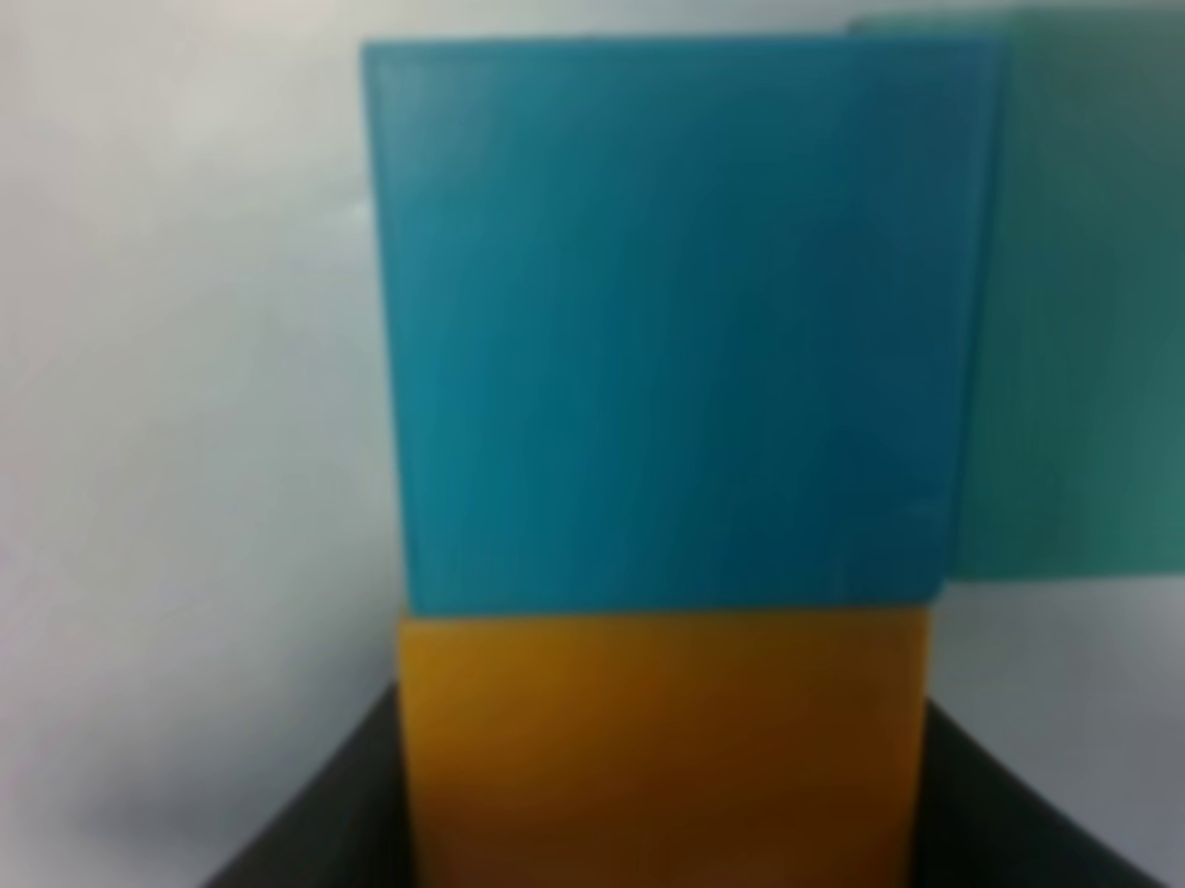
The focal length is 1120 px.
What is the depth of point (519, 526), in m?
0.084
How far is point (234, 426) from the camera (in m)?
0.121
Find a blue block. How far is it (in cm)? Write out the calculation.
Pixel: (680, 259)
Endpoints: (390, 330), (971, 320)
Span in pixels = √((971 - 390)² + (330 - 320)²) = 581 px
Real span ≈ 4.0 cm
Depth = focal length · real span / span in pixels = 1120 · 4.0 / 581 = 7.7 cm
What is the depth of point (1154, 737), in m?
0.140
